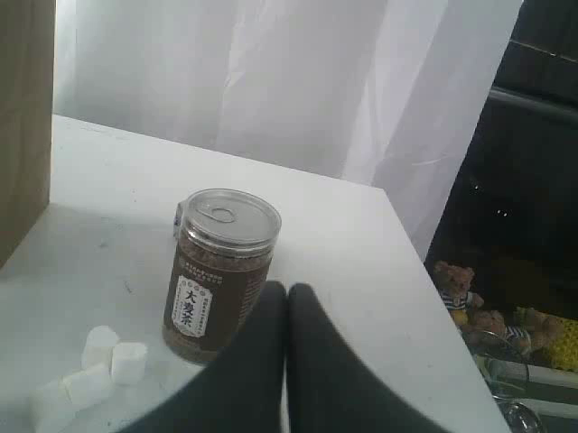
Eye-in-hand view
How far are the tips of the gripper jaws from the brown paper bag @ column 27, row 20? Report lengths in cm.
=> 35.9
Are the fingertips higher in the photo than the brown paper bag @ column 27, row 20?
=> no
